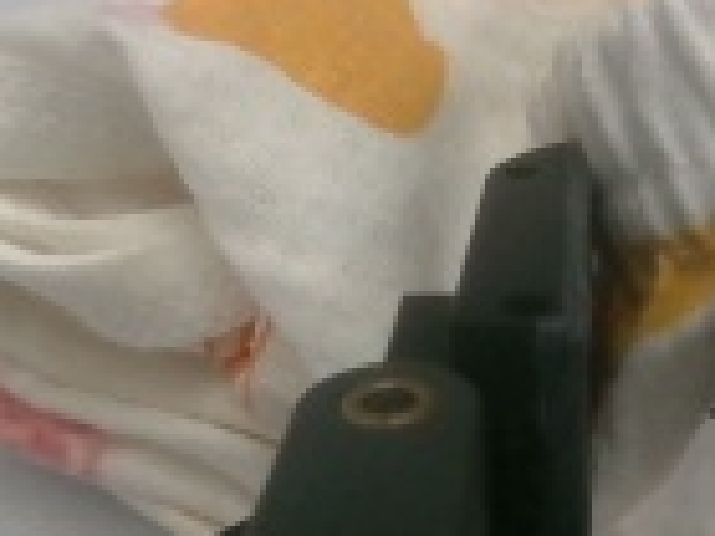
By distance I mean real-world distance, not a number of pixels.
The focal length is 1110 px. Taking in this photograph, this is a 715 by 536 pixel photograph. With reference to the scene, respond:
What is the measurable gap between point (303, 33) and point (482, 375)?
0.134ft

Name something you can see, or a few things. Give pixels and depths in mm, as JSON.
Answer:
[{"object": "fruit-print cloth", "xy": [349, 63], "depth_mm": 103}]

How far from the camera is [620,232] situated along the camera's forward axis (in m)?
0.096

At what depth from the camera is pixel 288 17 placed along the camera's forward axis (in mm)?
104

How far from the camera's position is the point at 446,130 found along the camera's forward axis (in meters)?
0.105

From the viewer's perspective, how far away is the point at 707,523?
0.375 feet

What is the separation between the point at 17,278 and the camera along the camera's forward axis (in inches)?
3.99

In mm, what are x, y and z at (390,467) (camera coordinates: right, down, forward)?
(2, 12, 68)

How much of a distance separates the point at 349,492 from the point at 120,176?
0.158 ft

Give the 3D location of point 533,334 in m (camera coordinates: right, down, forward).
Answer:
(0.012, 0.005, 0.075)

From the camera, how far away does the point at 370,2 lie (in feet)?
0.362

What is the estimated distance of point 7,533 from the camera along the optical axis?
0.418 feet

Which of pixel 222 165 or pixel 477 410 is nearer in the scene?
pixel 477 410

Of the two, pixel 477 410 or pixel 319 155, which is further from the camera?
pixel 319 155

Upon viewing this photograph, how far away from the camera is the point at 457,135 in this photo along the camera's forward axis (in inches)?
4.19

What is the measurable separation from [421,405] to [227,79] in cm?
3.7

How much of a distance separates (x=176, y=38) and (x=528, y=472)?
47 millimetres
